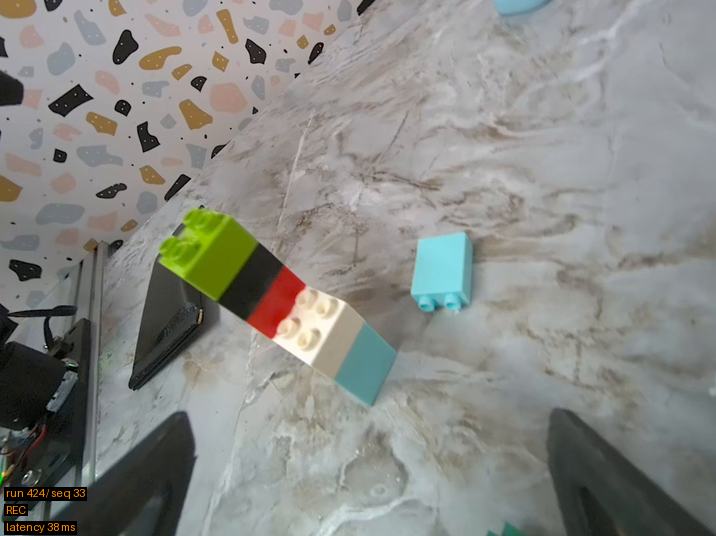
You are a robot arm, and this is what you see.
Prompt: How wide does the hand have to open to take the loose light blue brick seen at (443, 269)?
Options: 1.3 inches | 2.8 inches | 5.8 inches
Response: 1.3 inches

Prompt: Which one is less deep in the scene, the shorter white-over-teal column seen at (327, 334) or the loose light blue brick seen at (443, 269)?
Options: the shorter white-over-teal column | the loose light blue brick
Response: the shorter white-over-teal column

